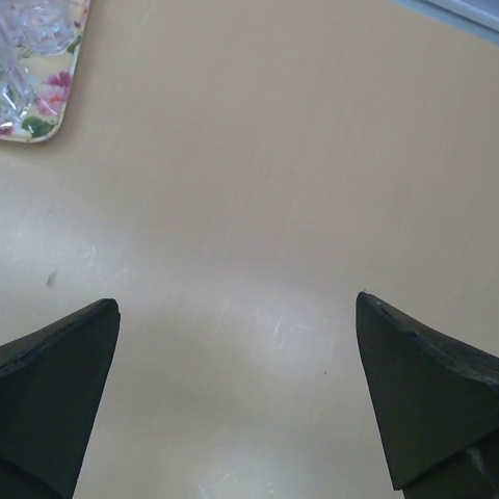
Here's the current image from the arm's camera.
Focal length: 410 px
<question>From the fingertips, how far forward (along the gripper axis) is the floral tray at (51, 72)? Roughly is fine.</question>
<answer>0.26 m</answer>
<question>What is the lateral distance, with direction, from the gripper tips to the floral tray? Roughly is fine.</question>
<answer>left: 0.16 m</answer>
